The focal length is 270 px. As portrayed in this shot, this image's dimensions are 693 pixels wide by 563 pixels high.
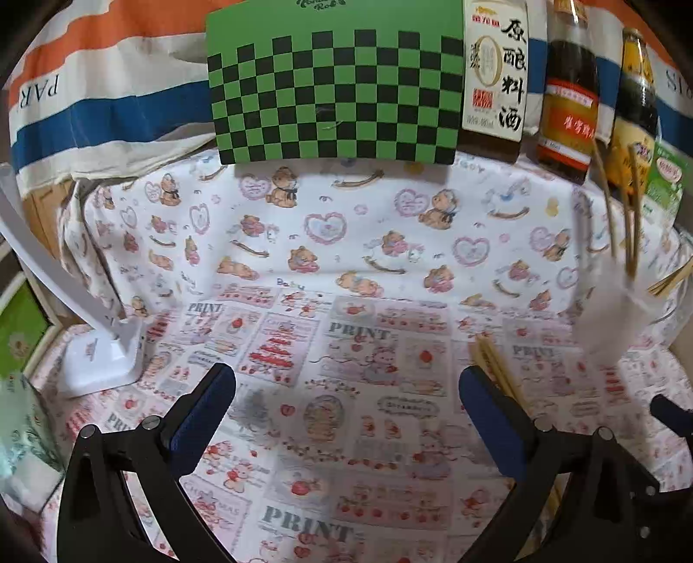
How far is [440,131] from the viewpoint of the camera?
0.143m

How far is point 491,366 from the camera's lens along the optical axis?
196 millimetres

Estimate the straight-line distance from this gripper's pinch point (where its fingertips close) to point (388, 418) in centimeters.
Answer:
7.5

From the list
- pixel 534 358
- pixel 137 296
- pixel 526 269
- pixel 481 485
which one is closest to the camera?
pixel 481 485

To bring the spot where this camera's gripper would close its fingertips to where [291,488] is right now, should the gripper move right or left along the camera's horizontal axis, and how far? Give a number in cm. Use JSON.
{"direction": "left", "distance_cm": 3.3}

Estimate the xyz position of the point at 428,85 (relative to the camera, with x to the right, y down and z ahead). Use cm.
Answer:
(5.2, -12.5, 12.3)

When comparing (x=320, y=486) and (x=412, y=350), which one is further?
(x=412, y=350)

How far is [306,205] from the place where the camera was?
21.4cm

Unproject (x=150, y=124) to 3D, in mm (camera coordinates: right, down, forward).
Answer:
(-214, -180, 190)

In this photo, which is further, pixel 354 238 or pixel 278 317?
pixel 278 317

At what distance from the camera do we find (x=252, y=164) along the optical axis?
0.194 meters

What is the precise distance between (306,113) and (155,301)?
0.345 meters

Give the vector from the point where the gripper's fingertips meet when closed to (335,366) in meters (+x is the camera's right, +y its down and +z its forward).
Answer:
(-0.007, 0.027, 0.075)

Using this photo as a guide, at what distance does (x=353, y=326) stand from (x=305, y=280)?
0.229 feet

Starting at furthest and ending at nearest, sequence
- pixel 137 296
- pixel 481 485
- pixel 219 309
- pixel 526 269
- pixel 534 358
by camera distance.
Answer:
pixel 137 296, pixel 219 309, pixel 526 269, pixel 534 358, pixel 481 485

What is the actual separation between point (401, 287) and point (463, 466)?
0.174m

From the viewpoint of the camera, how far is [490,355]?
206 millimetres

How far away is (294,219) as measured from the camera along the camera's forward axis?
224mm

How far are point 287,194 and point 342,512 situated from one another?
23.6 cm

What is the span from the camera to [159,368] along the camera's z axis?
7.90 inches

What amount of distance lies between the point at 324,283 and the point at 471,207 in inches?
6.19

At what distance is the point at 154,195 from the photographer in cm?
22.0

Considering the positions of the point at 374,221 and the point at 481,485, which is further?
the point at 374,221

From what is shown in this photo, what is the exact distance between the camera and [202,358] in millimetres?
206

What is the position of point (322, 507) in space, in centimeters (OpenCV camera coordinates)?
(-1.4, 13.1, 11.9)

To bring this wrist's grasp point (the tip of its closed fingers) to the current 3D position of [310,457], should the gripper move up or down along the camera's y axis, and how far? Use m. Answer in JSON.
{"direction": "down", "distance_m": 0.075}

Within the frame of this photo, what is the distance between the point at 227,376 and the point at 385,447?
0.375 ft
